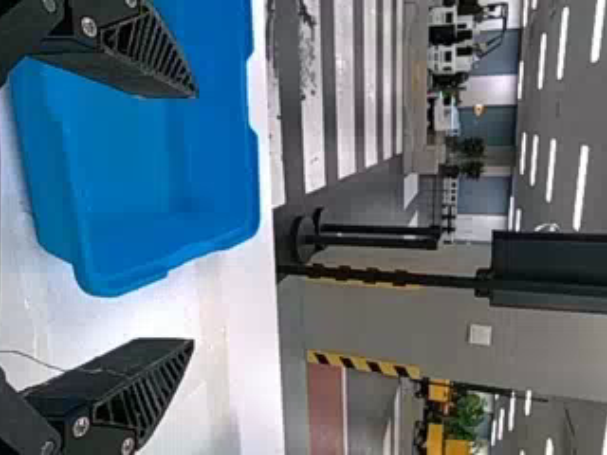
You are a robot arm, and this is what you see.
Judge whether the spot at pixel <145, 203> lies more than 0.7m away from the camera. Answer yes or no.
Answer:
no
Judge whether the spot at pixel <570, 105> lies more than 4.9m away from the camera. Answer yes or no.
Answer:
yes
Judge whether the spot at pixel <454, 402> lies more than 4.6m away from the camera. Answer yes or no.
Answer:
yes
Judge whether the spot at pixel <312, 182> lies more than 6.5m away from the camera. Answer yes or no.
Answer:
no
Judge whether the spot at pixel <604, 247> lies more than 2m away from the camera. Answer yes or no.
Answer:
no
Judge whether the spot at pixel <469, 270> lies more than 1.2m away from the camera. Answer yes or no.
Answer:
yes
